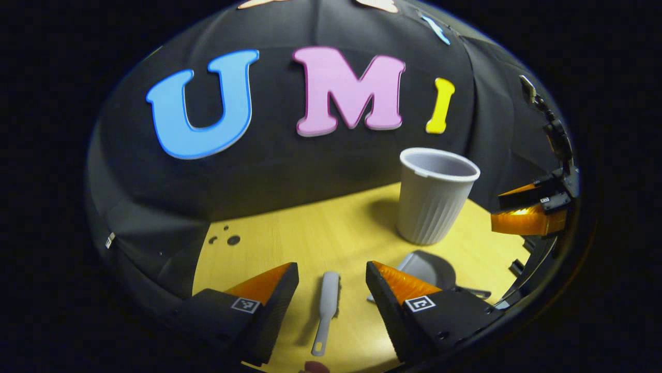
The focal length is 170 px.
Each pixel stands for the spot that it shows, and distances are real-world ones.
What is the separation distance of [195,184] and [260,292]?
1.536 feet

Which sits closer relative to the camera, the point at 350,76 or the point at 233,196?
the point at 350,76

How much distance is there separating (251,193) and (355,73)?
48.8 cm

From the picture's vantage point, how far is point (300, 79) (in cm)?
29.8

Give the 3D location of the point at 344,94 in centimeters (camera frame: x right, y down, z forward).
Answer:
(3.6, -27.6, 35.2)

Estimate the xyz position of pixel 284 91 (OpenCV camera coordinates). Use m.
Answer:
(-0.105, -0.258, 0.308)

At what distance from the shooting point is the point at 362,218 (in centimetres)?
54.9

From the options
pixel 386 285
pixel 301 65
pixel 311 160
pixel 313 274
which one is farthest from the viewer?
pixel 311 160

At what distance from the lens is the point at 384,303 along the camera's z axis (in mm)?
79

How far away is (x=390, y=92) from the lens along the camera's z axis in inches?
14.91

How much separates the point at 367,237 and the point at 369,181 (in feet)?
0.77

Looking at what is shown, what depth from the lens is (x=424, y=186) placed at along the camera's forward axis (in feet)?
1.01

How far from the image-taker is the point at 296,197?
1.784 feet

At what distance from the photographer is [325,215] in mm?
573

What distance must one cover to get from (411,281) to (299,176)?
1.458 feet

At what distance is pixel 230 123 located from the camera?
0.31 meters

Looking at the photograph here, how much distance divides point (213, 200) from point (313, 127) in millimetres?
399

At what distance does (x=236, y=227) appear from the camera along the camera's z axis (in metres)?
0.52

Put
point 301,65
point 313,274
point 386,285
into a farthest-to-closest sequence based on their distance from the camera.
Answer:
1. point 313,274
2. point 301,65
3. point 386,285

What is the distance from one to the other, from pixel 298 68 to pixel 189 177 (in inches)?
17.32

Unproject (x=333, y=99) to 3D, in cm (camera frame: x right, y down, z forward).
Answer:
(0.9, -25.7, 35.4)

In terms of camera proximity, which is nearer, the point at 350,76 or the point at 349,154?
the point at 350,76

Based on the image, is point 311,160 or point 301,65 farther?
point 311,160
